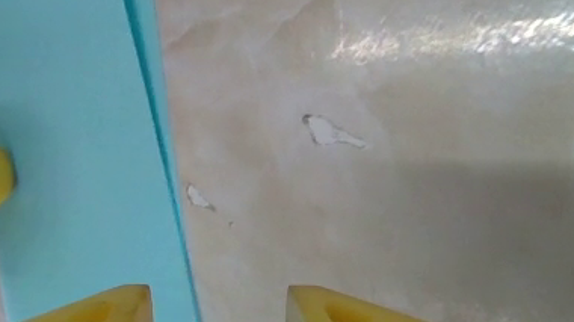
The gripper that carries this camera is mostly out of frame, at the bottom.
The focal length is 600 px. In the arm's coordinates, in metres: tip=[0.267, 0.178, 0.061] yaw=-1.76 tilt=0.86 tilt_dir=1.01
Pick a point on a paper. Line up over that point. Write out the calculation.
Paper: at (56, 86)
Spot straight below the gripper: (394, 224)
Error right in the image: about -0.119 m
Error up in the image: about 0.018 m
Image right, in the arm's axes = (cos(yaw), sin(yaw)) = (cos(-1.76), sin(-1.76)) = (-0.188, -0.982)
Image up, in the arm's axes = (-sin(yaw), cos(yaw)) = (0.982, -0.188)
Move = error right * image right + error up * image up = -0.119 * (-0.188, -0.982) + 0.018 * (0.982, -0.188) = (0.040, 0.113) m
New position = tip + move = (0.267, 0.178) + (0.040, 0.113) = (0.307, 0.291) m
Distance to move = sqrt(0.040^2 + 0.113^2) = 0.120 m
Lined up to begin with (within 0.02 m)? 0.120 >= 0.02, so no
